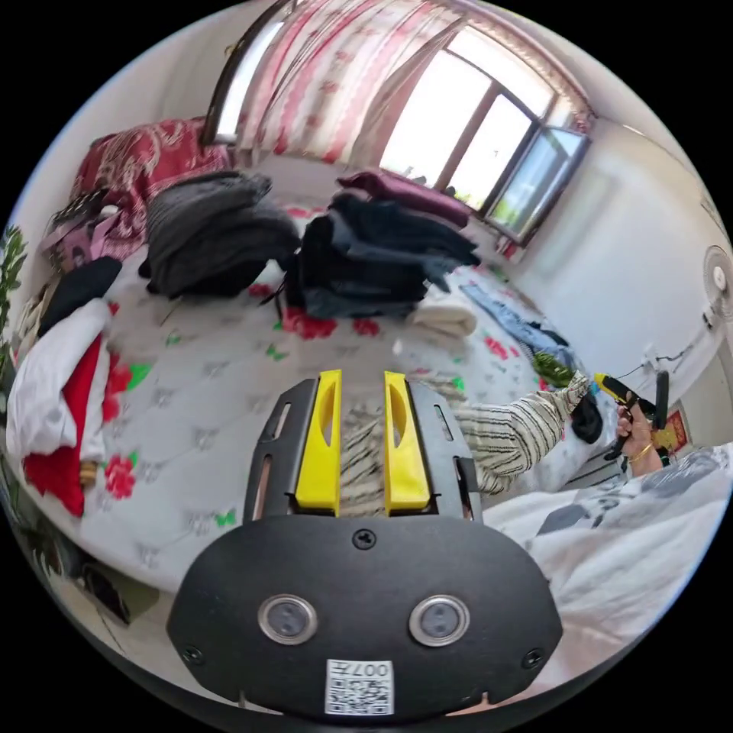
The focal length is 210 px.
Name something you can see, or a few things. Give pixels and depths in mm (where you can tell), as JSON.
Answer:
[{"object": "floral bed", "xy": [191, 397], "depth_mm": 327}, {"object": "striped long sleeve", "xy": [496, 439]}]

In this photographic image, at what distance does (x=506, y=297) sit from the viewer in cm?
156.1

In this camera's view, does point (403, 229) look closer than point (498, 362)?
Yes

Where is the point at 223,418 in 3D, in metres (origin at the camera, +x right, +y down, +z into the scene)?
(-0.263, 0.085, 0.332)

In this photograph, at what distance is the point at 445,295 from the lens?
731mm

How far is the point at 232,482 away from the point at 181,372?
250 mm

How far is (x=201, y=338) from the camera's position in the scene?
0.406 metres

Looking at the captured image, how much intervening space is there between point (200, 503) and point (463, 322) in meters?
0.856

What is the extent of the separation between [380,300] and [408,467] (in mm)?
598

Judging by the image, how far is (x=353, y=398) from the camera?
1.492 feet

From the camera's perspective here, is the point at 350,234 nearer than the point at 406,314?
Yes

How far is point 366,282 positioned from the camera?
0.516 metres

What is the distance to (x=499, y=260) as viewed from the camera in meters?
1.972

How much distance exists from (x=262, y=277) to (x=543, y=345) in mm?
1375

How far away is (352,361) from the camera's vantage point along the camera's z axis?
0.520 metres

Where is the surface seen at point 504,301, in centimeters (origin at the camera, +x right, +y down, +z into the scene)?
(105.3, -54.2, 142.1)

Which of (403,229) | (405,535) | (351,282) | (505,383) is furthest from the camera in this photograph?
(505,383)

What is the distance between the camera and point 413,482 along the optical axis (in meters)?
0.066
